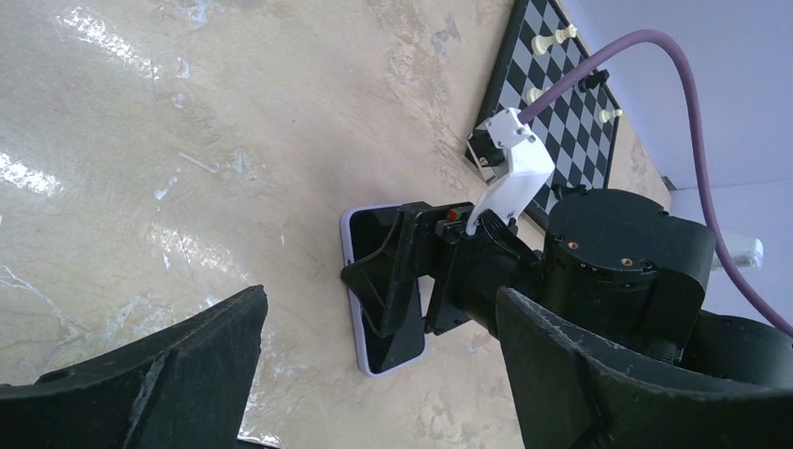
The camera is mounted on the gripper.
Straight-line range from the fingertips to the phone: 23.2 centimeters.
